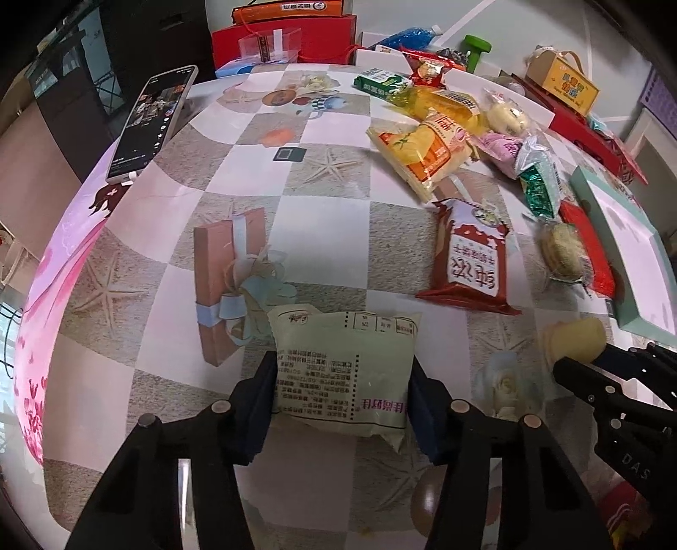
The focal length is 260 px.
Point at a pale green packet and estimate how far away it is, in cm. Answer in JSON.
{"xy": [344, 365], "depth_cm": 9.9}
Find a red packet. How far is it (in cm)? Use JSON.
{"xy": [469, 270], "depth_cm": 12.7}
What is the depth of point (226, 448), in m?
0.062
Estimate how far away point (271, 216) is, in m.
0.164
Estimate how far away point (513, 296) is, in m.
0.148
